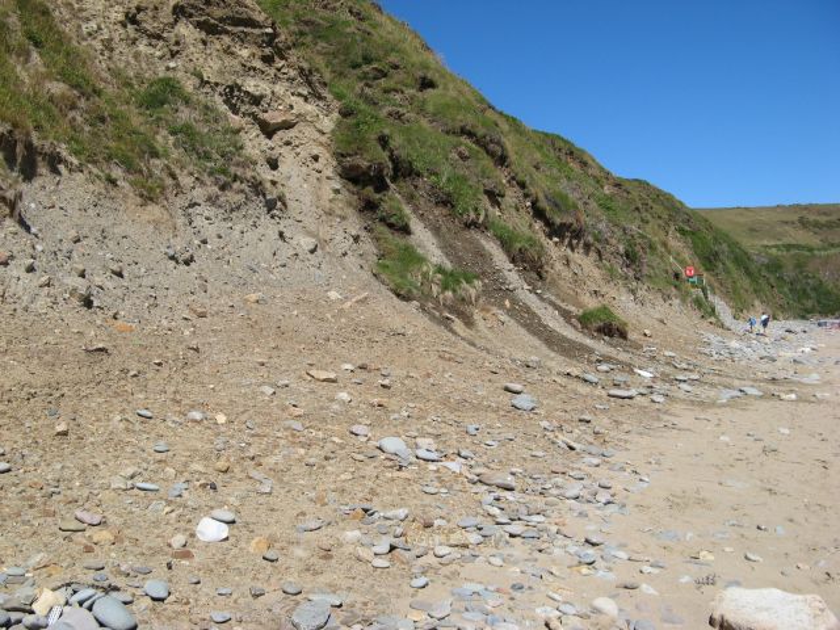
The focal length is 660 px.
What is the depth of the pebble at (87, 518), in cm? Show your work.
Edge pixels: (74, 514), (102, 522)
Real size ≈ 25.9 cm
Size in pixels = sqrt((102 - 74)^2 + (522 - 514)^2) = 29 px
Distance = focal length * real size / size in pixels = 660 * 25.9 / 29 = 589.4 cm
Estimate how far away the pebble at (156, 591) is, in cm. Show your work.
Edge pixels: (143, 589), (169, 589)
Real size ≈ 20.3 cm
Size in pixels = 169 - 143 = 26 px
Distance = focal length * real size / size in pixels = 660 * 20.3 / 26 = 515.3 cm
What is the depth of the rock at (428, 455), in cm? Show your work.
Edge pixels: (415, 453), (441, 457)
Real size ≈ 34.6 cm
Size in pixels = sqrt((441 - 415)^2 + (457 - 453)^2) = 26 px
Distance = focal length * real size / size in pixels = 660 * 34.6 / 26 = 878.3 cm
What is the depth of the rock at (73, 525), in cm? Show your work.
Edge pixels: (58, 526), (86, 526)
Real size ≈ 23.6 cm
Size in pixels = 86 - 58 = 28 px
Distance = focal length * real size / size in pixels = 660 * 23.6 / 28 = 556.3 cm
